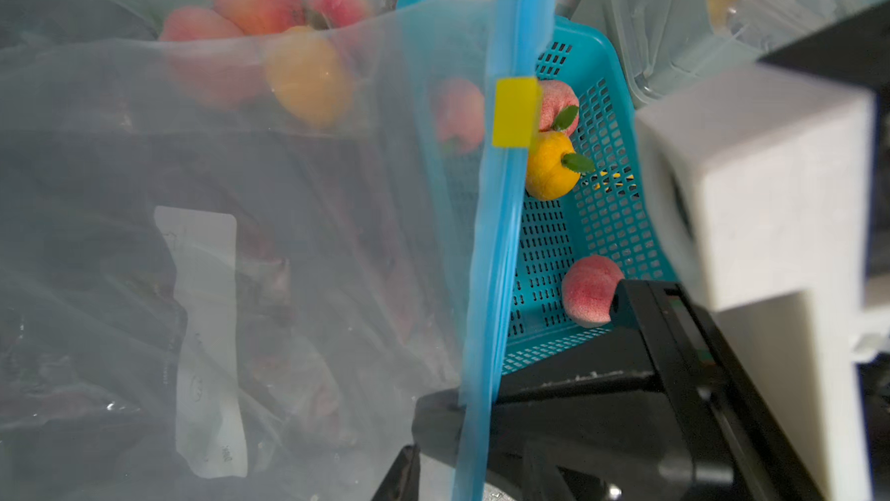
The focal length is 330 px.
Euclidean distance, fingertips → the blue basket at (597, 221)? 38.4 centimeters
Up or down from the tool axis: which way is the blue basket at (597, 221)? down
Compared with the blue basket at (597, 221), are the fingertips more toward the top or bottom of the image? bottom
